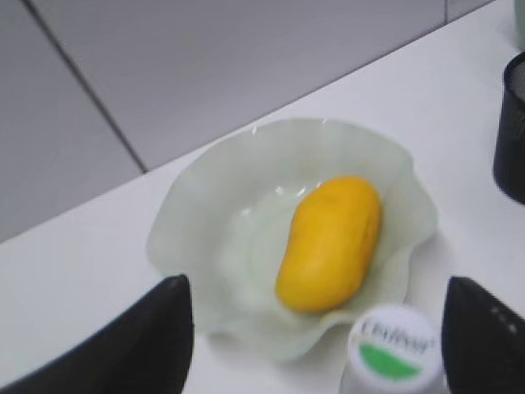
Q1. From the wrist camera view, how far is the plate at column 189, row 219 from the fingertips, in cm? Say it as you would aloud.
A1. Twenty-eight centimetres

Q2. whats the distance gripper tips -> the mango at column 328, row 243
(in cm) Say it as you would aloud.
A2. Twenty centimetres

